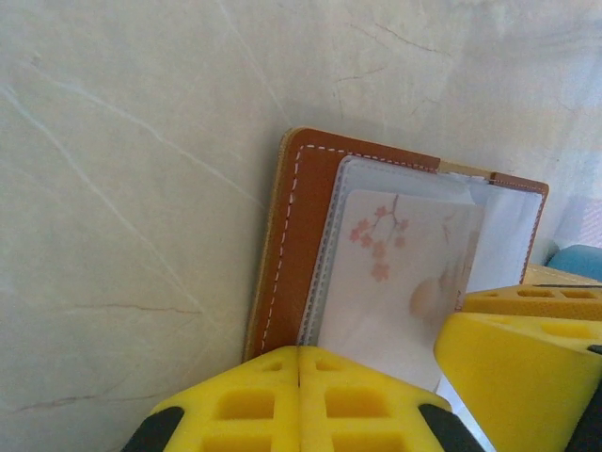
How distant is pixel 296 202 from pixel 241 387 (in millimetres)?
39

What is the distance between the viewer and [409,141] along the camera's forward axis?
116mm

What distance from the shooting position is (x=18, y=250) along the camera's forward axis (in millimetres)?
54

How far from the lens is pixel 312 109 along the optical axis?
86 millimetres

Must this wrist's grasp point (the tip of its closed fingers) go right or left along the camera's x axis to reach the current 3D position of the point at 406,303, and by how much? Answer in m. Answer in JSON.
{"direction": "right", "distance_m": 0.033}

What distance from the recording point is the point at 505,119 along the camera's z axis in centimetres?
16.4

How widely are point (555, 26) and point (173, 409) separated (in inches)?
9.18

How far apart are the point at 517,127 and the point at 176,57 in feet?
0.560

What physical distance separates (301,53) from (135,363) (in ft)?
0.238

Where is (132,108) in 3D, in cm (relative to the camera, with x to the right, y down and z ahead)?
(-2.7, -1.9, 6.0)

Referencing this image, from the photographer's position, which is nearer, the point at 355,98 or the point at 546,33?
the point at 355,98

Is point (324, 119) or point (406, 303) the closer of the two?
point (324, 119)

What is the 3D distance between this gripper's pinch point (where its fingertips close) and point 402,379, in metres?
0.046

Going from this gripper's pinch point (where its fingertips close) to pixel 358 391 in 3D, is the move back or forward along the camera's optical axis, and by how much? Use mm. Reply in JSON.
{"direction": "back", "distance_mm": 23}

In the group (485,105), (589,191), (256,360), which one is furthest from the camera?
(589,191)

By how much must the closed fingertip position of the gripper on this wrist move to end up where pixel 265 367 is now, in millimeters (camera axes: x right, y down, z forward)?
(-7, -5, -14)

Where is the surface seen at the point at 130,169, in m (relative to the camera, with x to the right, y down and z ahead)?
(-0.028, -0.010, 0.062)

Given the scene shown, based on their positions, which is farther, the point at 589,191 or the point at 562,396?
the point at 589,191

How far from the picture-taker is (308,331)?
91 millimetres

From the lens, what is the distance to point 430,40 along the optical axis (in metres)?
0.112

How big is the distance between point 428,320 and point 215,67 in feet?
0.326

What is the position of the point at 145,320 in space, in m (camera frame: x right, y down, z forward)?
(-0.028, 0.018, 0.069)

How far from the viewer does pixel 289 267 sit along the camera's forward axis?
84mm

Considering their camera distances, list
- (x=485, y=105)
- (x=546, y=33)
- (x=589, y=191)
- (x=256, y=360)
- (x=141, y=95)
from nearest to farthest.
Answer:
(x=141, y=95) → (x=256, y=360) → (x=485, y=105) → (x=546, y=33) → (x=589, y=191)

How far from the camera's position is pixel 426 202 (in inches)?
4.25

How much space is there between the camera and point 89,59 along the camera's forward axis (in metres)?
0.055

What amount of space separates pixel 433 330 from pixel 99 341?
10.2cm
